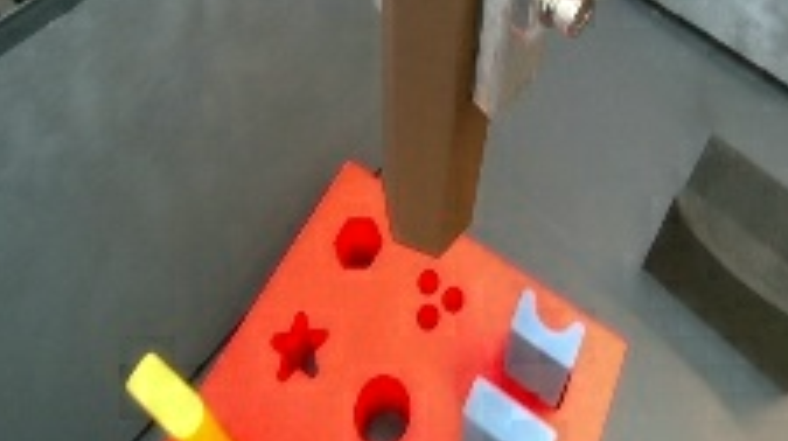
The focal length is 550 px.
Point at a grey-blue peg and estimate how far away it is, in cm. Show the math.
Pixel: (544, 344)
Opposite edges: (509, 338), (575, 360)
Apparent span = sqrt((575 - 509)^2 + (360 - 338)^2) = 70 px
Physical span: about 3.9 cm
Distance from the camera = focal length * physical span / apparent span = 550 * 3.9 / 70 = 30.6 cm
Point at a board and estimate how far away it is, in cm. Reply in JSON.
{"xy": [383, 376], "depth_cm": 36.0}
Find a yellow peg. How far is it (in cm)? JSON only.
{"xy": [187, 428], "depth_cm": 24.6}
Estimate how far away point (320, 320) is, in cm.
37.8
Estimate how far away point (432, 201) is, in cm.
16.7
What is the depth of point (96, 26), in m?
0.37
